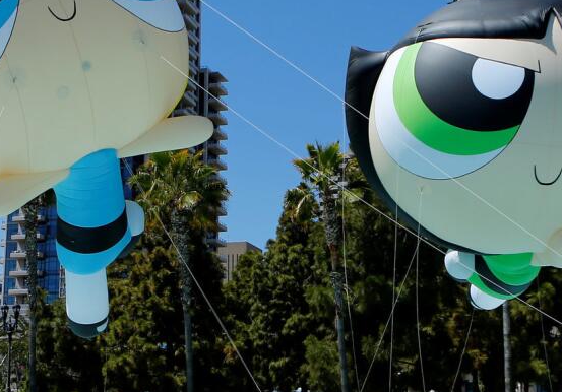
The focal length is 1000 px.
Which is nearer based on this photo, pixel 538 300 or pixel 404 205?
pixel 404 205

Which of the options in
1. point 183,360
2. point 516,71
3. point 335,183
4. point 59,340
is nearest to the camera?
point 516,71

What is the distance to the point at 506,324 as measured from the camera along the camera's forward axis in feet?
100

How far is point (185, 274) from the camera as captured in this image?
1415 inches

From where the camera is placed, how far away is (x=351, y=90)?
11601mm

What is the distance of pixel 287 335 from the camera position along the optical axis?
4651 centimetres

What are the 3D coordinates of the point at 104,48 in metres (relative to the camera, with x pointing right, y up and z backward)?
(-1.90, 1.59, -10.76)

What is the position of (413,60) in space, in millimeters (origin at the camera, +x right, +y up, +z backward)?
(1446, 1486, -10879)

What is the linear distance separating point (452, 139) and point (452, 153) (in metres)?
0.15

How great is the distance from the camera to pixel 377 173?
1147 centimetres

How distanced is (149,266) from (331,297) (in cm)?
736

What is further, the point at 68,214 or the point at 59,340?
the point at 59,340

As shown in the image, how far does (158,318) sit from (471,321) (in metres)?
11.5

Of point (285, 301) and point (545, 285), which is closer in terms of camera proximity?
point (545, 285)

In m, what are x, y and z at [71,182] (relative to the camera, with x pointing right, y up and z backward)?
(-2.35, 0.16, -11.26)

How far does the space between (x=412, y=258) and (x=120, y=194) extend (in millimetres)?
23143

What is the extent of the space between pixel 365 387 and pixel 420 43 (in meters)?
27.1

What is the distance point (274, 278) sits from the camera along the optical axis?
48.3 meters

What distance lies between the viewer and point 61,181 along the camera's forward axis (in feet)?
36.9

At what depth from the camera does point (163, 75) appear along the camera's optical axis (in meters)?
11.4

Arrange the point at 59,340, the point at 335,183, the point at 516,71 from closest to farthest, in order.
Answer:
the point at 516,71
the point at 335,183
the point at 59,340

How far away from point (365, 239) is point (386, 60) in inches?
934

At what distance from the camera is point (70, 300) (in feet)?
38.6
